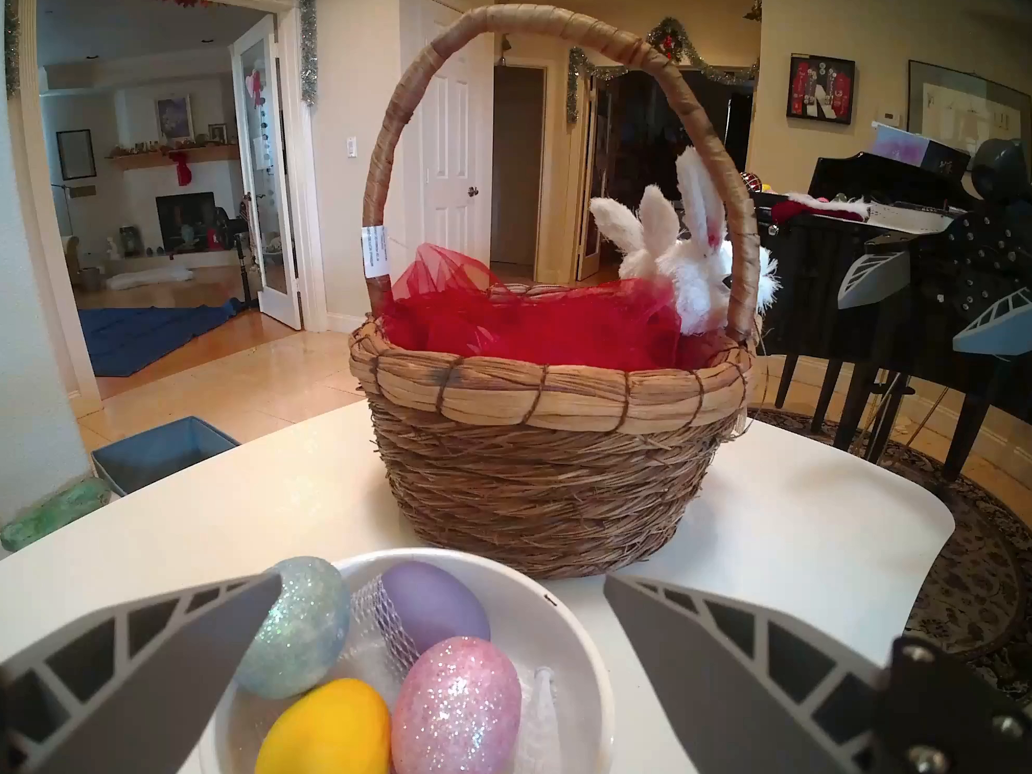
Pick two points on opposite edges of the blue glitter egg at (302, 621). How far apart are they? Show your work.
Physical span ≈ 4.9 cm
Edges: (276, 699), (324, 559)
Span in the image = sqrt((324 - 276)^2 + (699 - 559)^2) = 148 px
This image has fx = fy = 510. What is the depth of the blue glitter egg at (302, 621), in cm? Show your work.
Depth = focal length * physical span / span in the image = 510 * 4.9 / 148 = 16.9 cm
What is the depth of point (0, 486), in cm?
107.8
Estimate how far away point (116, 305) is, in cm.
414.1
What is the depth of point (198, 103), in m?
3.997
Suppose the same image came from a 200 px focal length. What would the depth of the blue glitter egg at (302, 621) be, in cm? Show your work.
Depth = focal length * physical span / span in the image = 200 * 4.9 / 148 = 6.6 cm
